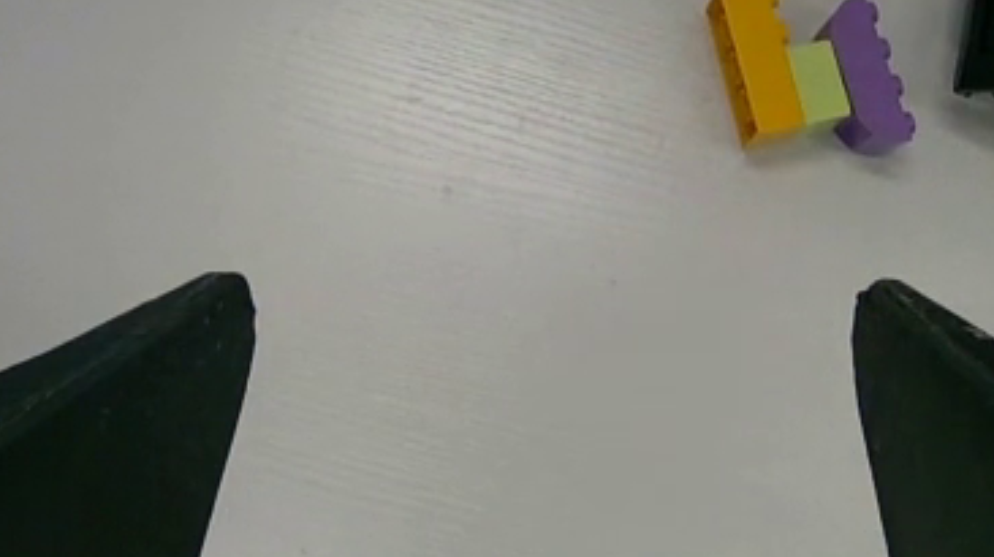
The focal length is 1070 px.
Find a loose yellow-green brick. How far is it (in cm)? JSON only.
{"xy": [818, 85], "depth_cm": 41.6}
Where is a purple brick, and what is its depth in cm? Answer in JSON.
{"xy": [870, 74], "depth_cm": 41.8}
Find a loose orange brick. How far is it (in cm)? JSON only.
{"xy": [750, 61], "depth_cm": 41.6}
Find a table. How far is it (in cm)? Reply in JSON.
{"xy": [351, 52], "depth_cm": 44.0}
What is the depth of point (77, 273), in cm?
41.7
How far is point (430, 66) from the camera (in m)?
0.441
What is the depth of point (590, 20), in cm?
44.8
